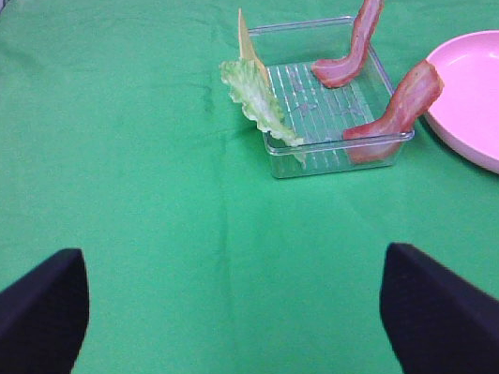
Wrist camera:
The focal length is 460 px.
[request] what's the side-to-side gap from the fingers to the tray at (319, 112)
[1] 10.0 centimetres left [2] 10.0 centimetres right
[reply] [2]
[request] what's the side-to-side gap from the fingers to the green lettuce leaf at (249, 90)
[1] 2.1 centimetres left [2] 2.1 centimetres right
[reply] [2]
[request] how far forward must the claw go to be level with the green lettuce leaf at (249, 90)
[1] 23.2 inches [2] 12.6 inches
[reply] [2]
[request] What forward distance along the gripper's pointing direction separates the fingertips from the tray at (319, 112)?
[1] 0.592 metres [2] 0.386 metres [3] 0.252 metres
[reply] [2]
